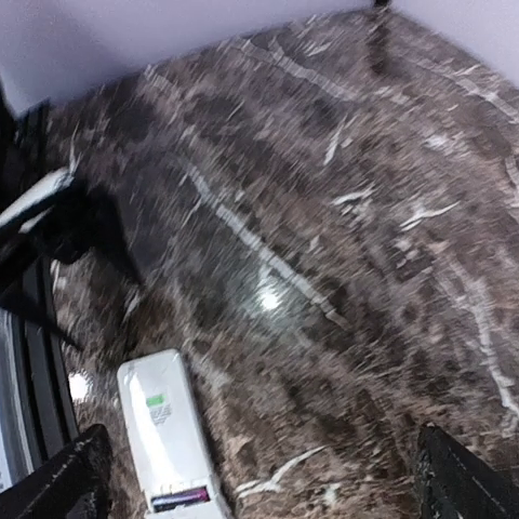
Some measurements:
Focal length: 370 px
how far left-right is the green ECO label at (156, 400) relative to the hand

0.080 m to the left

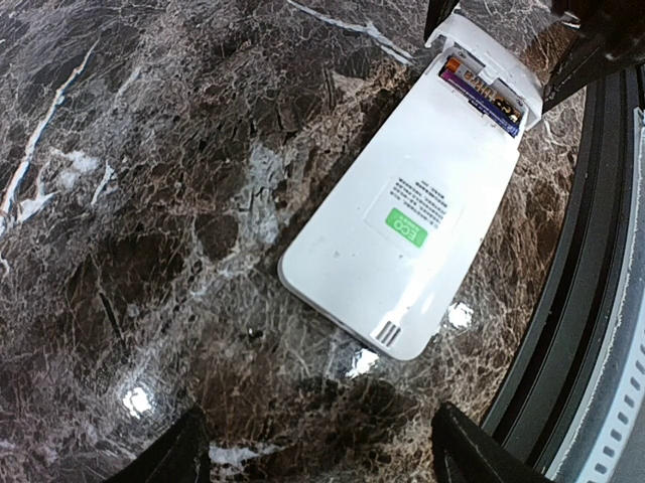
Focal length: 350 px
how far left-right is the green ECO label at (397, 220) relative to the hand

0.024 m to the right

